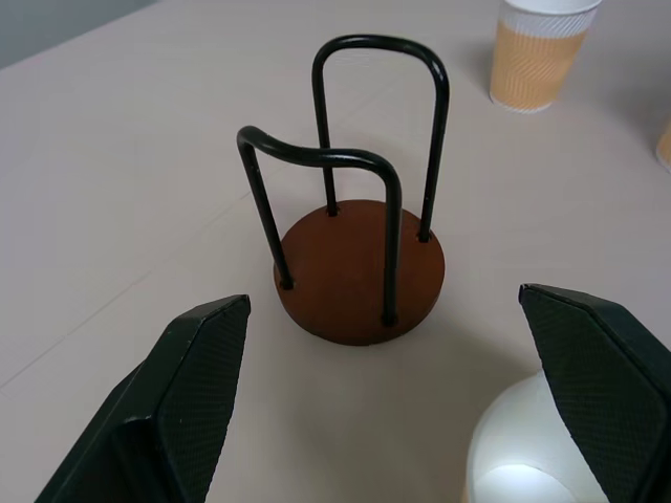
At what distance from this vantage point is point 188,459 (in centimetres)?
6.6

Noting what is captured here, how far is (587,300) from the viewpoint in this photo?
0.08 m

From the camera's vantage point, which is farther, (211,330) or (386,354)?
(386,354)

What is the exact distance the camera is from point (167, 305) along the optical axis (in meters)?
0.26

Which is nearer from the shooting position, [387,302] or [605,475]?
[605,475]

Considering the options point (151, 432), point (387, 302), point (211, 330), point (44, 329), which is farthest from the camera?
point (44, 329)

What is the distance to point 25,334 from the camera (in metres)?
0.25

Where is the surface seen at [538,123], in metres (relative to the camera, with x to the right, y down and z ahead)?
(0.173, -0.111, 0.349)

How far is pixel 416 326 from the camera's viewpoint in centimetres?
24.2

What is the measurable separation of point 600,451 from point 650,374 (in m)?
0.02

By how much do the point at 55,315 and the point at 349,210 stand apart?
0.662 ft

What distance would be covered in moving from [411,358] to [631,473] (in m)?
0.17

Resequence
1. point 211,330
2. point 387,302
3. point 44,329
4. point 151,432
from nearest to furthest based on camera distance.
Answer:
point 151,432 → point 211,330 → point 387,302 → point 44,329

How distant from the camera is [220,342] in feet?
0.28

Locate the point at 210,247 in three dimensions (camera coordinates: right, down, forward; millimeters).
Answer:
(-86, -4, 284)

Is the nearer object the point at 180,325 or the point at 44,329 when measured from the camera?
the point at 180,325

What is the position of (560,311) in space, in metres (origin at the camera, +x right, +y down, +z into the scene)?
(0.047, 0.012, 0.086)

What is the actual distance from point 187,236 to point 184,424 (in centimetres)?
24.4

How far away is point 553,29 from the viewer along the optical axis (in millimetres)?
288

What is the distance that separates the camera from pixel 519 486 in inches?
7.22

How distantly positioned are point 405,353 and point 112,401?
0.19 m

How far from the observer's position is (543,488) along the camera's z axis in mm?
183
